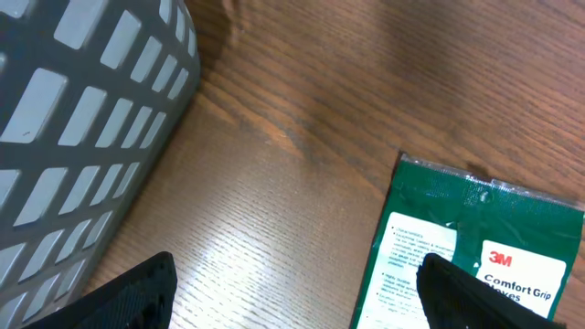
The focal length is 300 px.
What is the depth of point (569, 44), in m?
0.23
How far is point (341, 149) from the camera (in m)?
0.23
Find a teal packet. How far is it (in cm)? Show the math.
Location: (503, 228)
Endpoints: (374, 240), (562, 292)
Apparent size = sqrt((562 - 374)**2 + (292 - 240)**2) = 195 px
True size ~ 13.5 cm
Distance = focal length * true size / apparent size = 300 * 13.5 / 195 = 20.8 cm
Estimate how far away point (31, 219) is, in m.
0.12
